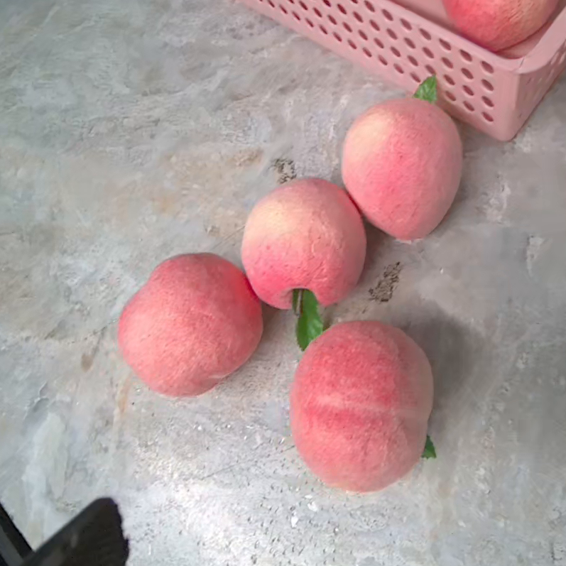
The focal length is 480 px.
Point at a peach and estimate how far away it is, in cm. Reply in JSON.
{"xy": [192, 314], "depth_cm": 25.8}
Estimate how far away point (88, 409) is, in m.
0.33
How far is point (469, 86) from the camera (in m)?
0.29
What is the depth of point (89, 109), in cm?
43.2
